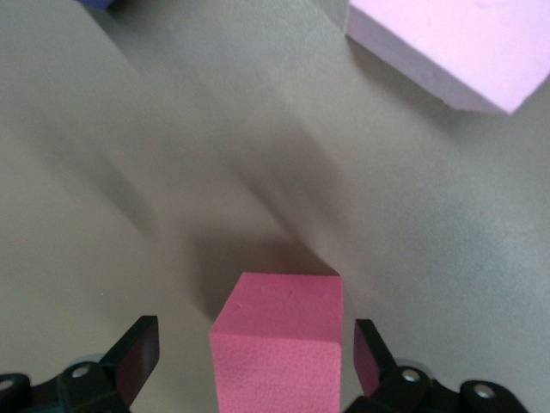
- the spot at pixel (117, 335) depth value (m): 0.24
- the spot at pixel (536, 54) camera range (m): 0.10
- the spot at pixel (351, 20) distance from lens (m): 0.12
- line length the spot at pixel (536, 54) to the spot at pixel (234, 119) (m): 0.13
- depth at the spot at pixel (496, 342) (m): 0.20
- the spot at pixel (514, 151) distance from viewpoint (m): 0.16
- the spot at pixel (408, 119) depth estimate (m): 0.16
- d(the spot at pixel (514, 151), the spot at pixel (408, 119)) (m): 0.05
